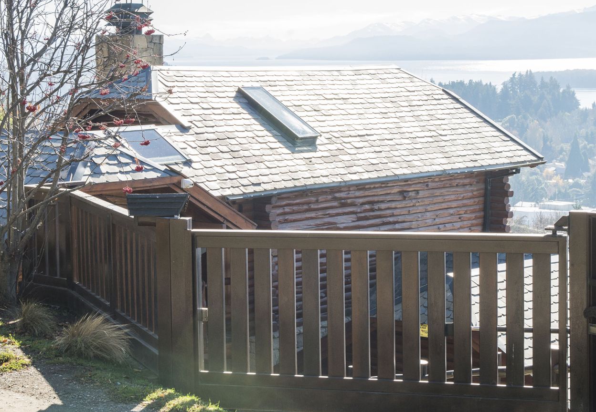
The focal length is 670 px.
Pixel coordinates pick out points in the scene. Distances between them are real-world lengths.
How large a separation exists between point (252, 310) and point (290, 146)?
3545 millimetres

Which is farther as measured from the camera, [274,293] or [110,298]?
[274,293]

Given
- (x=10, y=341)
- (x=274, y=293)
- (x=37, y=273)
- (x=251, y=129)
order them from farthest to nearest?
1. (x=251, y=129)
2. (x=274, y=293)
3. (x=37, y=273)
4. (x=10, y=341)

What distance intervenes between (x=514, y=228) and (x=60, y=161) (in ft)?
255

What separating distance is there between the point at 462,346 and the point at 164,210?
204 cm

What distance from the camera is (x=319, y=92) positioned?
1678 centimetres

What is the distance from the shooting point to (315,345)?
422 cm

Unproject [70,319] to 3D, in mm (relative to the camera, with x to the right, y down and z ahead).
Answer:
(-1996, 997, 5948)

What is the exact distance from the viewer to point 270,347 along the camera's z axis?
4.25 metres

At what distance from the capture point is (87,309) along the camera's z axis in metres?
5.84

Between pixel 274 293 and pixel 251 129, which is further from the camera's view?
pixel 251 129

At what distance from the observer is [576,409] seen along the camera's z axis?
158 inches

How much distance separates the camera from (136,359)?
4.98m

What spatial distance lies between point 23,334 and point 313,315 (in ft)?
8.45

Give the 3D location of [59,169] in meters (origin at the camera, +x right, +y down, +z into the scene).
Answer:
(-2.10, -0.33, 5.97)

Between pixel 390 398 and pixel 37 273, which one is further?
pixel 37 273

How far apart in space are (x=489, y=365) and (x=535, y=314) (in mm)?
417

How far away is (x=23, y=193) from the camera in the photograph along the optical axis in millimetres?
6282

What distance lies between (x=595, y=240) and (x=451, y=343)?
5932 mm

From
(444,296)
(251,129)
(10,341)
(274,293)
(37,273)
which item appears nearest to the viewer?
(444,296)

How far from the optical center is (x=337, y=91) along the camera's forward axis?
56.3 ft

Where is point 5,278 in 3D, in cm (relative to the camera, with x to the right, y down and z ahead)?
(-264, 65, 611)

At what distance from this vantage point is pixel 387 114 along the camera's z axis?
53.9 feet
